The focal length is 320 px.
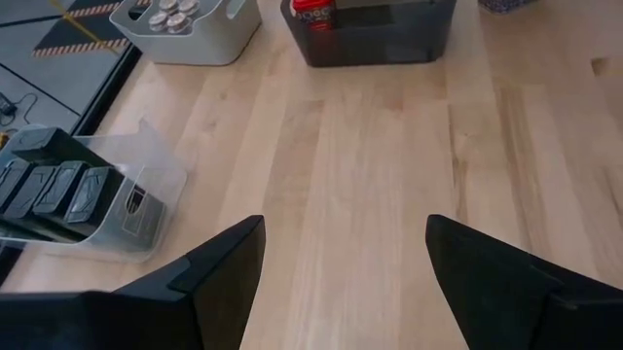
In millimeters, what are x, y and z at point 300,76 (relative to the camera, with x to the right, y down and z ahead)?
(-18, -136, 421)

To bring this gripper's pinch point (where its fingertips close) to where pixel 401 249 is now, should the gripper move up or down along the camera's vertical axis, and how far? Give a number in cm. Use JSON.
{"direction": "down", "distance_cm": 4.3}

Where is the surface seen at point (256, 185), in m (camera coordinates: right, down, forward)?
(-0.063, 0.008, 0.345)

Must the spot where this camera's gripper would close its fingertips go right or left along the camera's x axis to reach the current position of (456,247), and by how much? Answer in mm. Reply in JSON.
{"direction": "right", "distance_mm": 28}

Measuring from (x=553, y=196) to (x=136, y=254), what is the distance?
391mm

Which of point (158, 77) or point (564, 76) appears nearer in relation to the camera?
point (564, 76)

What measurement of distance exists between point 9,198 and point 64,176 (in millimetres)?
61

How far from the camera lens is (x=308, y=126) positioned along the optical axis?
1.218ft

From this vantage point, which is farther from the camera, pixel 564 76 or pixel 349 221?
pixel 564 76

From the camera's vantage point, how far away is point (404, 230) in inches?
11.08

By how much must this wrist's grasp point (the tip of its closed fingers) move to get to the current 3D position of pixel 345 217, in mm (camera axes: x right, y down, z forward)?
(19, 18, 192)

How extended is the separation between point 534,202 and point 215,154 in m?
0.334

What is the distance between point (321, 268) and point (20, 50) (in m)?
3.768

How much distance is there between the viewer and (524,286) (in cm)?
6.1

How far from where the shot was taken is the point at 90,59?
93.18 inches

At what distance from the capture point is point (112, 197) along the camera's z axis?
0.284 m

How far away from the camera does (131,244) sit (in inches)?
11.89

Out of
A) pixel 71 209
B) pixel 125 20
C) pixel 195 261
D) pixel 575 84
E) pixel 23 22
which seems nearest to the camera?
pixel 195 261

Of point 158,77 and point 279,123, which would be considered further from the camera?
point 158,77

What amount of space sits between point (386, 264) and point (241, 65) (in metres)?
0.350

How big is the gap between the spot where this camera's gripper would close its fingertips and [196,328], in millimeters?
59

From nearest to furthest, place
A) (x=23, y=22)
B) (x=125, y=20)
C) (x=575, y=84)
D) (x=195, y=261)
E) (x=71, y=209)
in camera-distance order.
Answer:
(x=195, y=261), (x=71, y=209), (x=575, y=84), (x=125, y=20), (x=23, y=22)

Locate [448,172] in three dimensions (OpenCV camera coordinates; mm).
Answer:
(128, -6, 300)

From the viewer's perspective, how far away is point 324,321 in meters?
0.258

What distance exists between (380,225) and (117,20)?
0.491 meters

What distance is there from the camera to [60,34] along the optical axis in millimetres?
2716

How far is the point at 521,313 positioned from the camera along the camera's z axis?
6.2cm
